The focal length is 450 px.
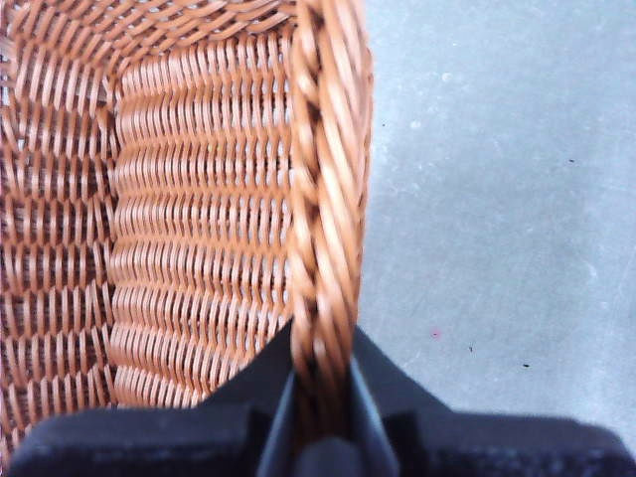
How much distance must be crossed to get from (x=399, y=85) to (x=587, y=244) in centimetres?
29.9

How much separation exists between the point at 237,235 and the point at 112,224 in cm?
8.7

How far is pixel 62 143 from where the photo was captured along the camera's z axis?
0.668 feet

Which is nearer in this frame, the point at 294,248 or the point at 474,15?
the point at 294,248

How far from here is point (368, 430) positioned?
8.5cm

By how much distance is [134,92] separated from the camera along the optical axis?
0.207 m

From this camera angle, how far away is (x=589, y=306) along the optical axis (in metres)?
0.455

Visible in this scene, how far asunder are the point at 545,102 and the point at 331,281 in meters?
0.562

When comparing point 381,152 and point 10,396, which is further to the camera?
point 381,152

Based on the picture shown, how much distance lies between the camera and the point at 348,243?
8.9cm

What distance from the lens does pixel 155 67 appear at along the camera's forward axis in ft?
0.640

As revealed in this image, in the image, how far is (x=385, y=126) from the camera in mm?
572

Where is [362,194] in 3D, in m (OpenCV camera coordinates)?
(0.008, -0.009, 0.094)

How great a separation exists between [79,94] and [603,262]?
1.603 ft

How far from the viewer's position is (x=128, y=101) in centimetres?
21.0

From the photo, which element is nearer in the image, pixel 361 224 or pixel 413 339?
pixel 361 224

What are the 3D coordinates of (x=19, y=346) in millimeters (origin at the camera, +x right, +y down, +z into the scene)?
(-133, 47, 195)
